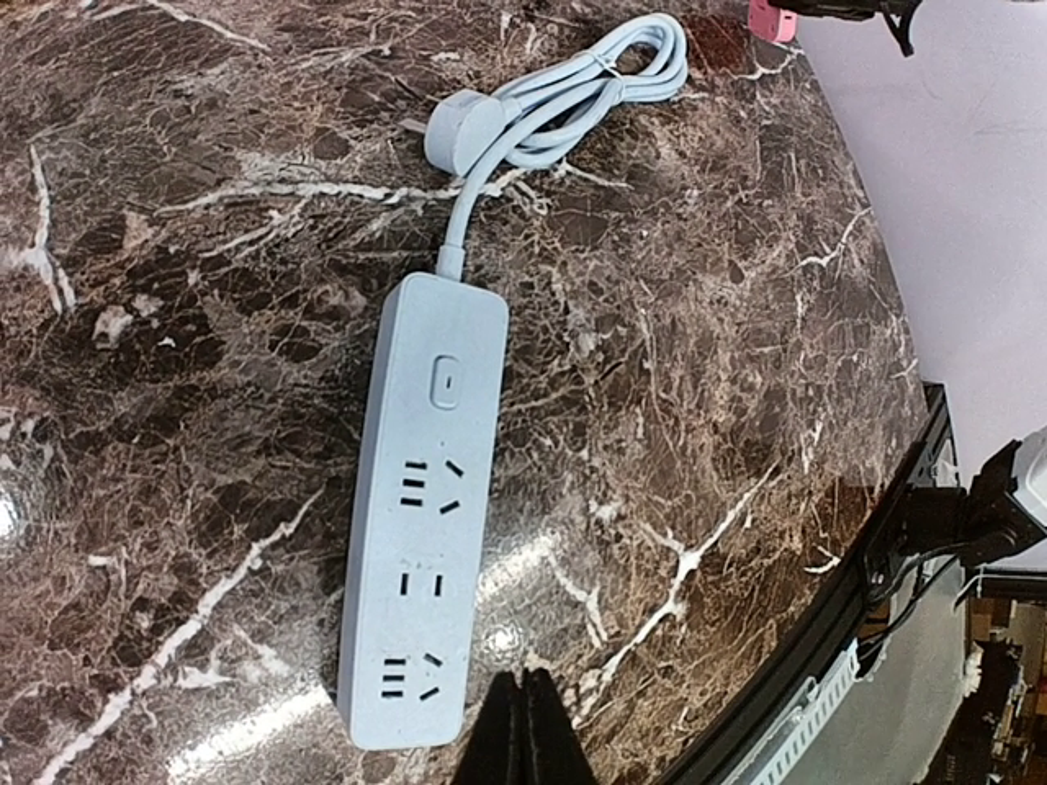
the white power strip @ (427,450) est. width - 1.8 inches
